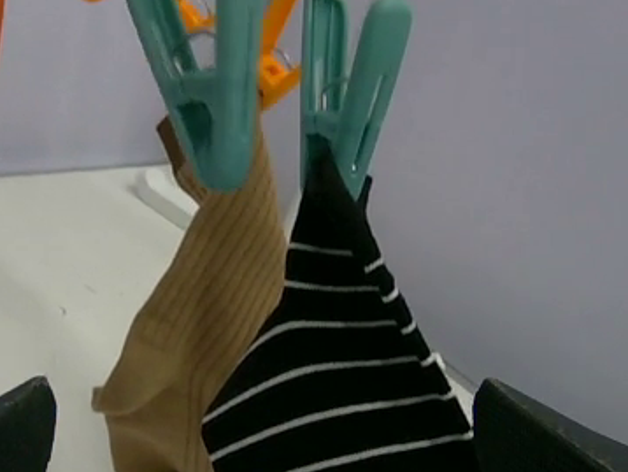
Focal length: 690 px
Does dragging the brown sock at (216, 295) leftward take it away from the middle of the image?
yes
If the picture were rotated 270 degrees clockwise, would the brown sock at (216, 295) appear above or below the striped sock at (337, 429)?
below
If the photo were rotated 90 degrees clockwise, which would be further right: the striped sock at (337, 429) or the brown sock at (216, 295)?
the brown sock
